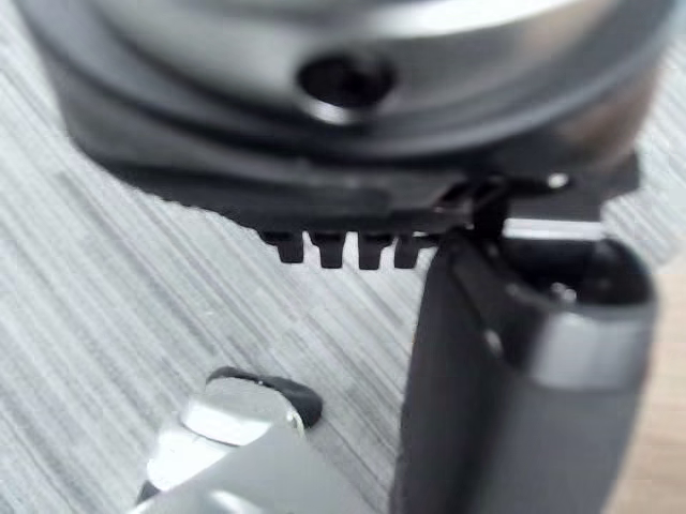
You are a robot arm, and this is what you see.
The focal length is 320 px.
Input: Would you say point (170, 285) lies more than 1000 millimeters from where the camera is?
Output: no
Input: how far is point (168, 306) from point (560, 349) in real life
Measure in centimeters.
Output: 60.3
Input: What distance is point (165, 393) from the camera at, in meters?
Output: 0.505
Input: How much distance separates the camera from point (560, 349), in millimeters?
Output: 41
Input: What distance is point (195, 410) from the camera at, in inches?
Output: 9.6
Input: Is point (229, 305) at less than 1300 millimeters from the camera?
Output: yes
